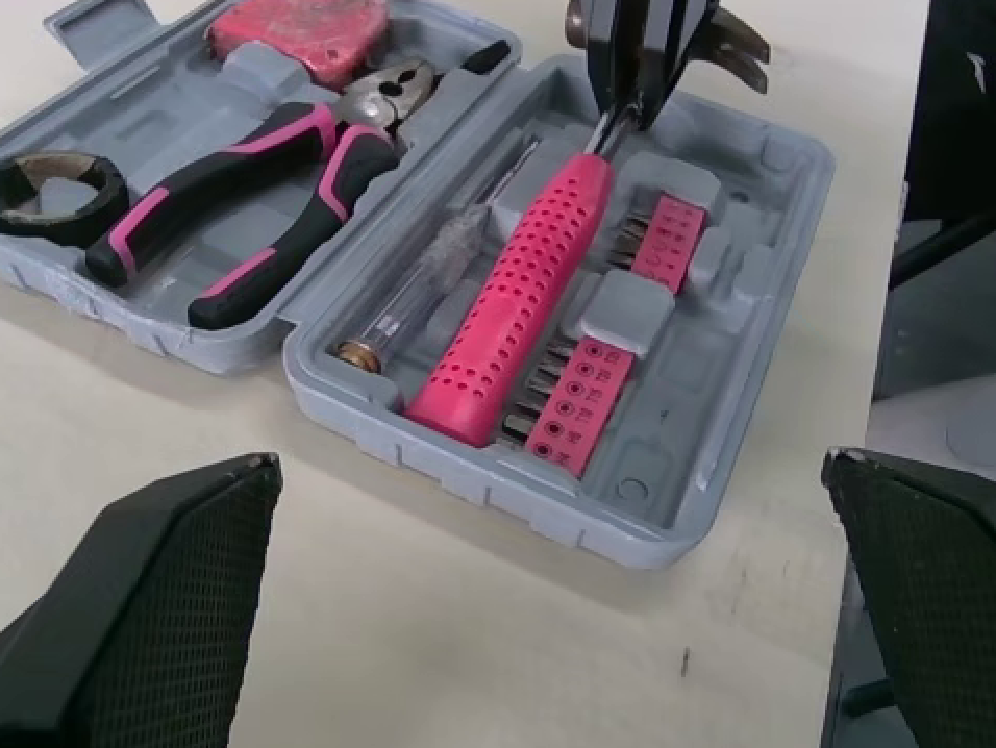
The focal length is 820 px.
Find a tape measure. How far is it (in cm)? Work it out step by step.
Location: (296, 17)
Edges: (235, 3), (378, 42)
Size in the image = sqrt((378 - 235)^2 + (42 - 3)^2) = 148 px
True size: about 5.9 cm
Depth = focal length * true size / size in the image = 820 * 5.9 / 148 = 32.7 cm
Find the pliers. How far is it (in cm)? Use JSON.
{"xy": [351, 130], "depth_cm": 28.2}
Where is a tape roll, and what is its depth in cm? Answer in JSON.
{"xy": [17, 188], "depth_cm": 25.7}
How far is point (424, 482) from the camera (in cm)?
22.2
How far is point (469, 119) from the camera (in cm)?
30.0
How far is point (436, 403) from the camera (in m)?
0.214
